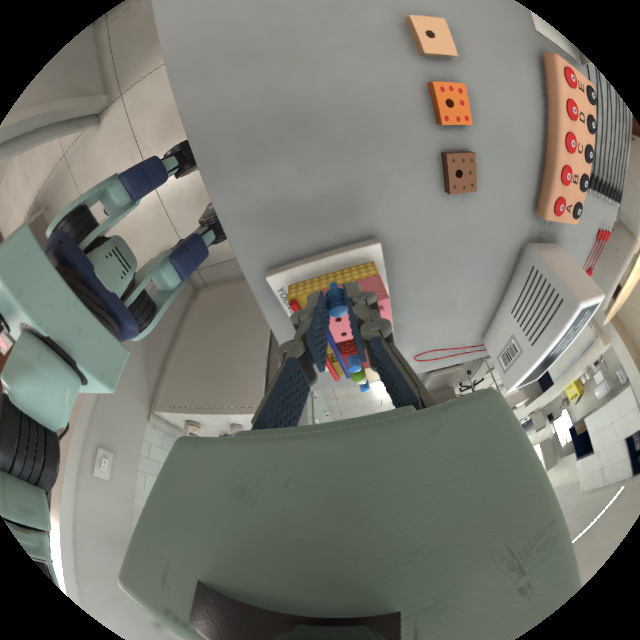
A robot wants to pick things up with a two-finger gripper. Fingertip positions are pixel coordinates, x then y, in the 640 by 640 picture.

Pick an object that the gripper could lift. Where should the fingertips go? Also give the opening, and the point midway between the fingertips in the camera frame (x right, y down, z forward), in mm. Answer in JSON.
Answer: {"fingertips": [[436, 173], [477, 169]], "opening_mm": 67, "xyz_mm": [172, -185, 202]}

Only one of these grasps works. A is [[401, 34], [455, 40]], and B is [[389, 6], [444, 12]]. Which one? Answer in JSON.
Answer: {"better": "A", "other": "misses"}

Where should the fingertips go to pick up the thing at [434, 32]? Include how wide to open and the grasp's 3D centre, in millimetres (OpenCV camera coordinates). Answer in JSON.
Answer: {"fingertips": [[403, 35], [455, 40]], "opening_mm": 67, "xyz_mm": [117, -300, 74]}

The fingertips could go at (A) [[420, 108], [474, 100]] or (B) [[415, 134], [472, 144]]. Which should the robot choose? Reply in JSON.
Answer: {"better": "A", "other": "misses"}

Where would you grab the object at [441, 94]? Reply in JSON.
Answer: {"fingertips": [[424, 103], [470, 104]]}

